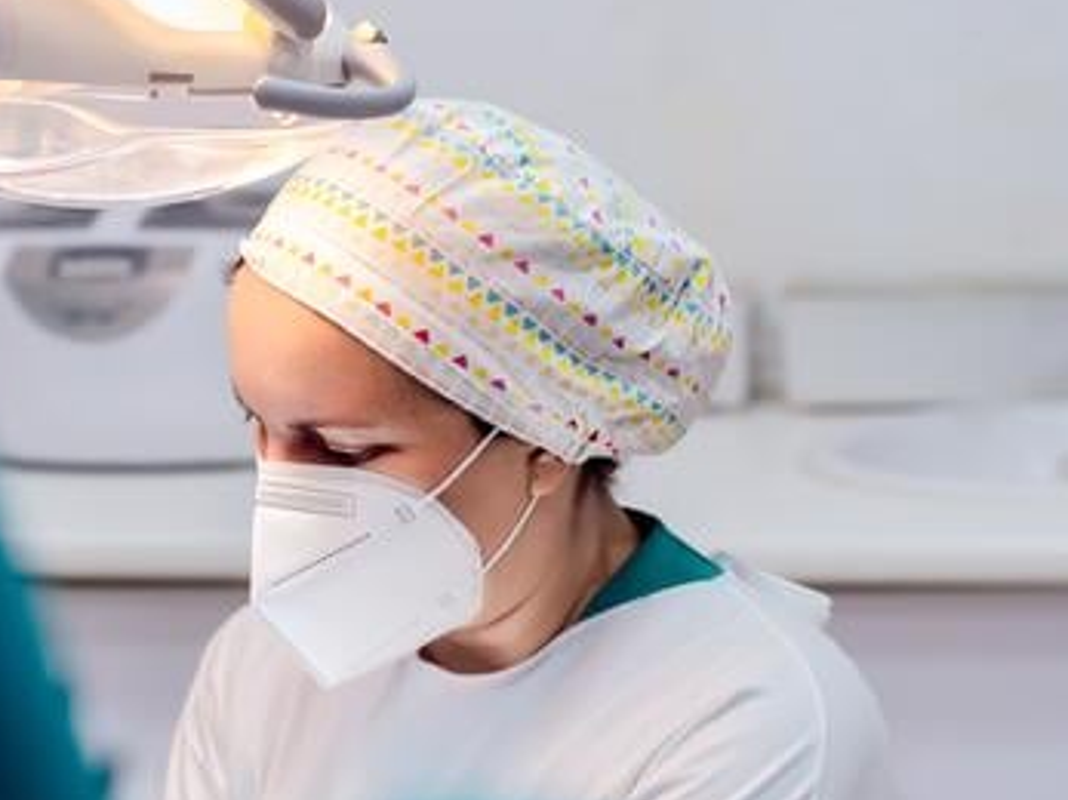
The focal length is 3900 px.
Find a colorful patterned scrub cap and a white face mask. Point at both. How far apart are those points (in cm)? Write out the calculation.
Colorful patterned scrub cap: pixel (506, 275), depth ≈ 199.1 cm
White face mask: pixel (364, 564), depth ≈ 207.2 cm
Offset in the image plane ≈ 16.6 cm
Depth offset = 207.2 - 199.1 = 8.1 cm
Straight-line distance = √(offset in the image plane² + depth offset²) = √(16.6² + 8.1²) = 18.5 cm
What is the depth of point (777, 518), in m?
2.596
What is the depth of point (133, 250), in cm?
274.7
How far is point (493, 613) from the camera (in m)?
2.087
